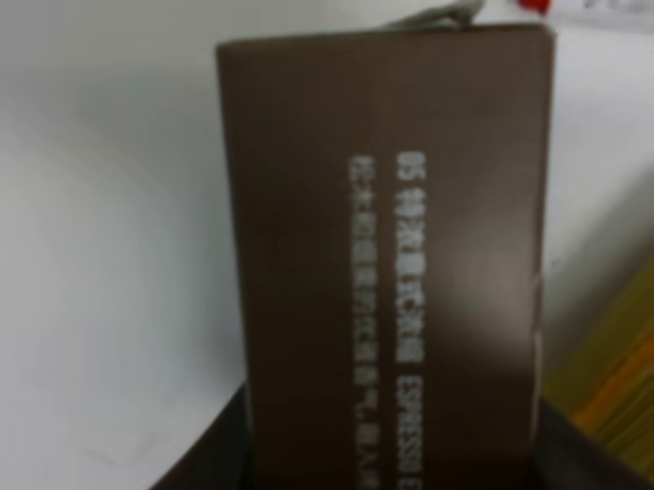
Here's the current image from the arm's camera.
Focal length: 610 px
Query: distance camera the spot at pixel (509,305)
I need it in m. Use a full sentence.
Result: In this image, the depth of the spot at pixel (509,305) is roughly 0.076 m.
Query: distance camera the spot at pixel (573,407)
I need it in m. Use a full sentence.
Result: In this image, the depth of the spot at pixel (573,407) is roughly 0.173 m.
Query: distance camera the spot at pixel (420,125)
I need it in m. Use a full sentence.
Result: In this image, the depth of the spot at pixel (420,125) is roughly 0.071 m.
Query: distance camera the spot at pixel (272,49)
I need it in m. Use a full sentence.
Result: In this image, the depth of the spot at pixel (272,49) is roughly 0.070 m.
Query: distance camera the spot at pixel (206,107)
I need it in m. Use a full sentence.
Result: In this image, the depth of the spot at pixel (206,107) is roughly 0.195 m.
Query: distance camera the spot at pixel (301,187)
I need it in m. Use a full sentence.
Result: In this image, the depth of the spot at pixel (301,187) is roughly 0.074 m.
Query: Could you check if the spot at pixel (351,435) is closer to the camera than 0.035 m?
Result: no
Query: Quick check: how far is the spot at pixel (573,407) from the spot at pixel (301,187) in m? Use a full sentence.
Result: The vector from the spot at pixel (573,407) to the spot at pixel (301,187) has a length of 0.133 m.
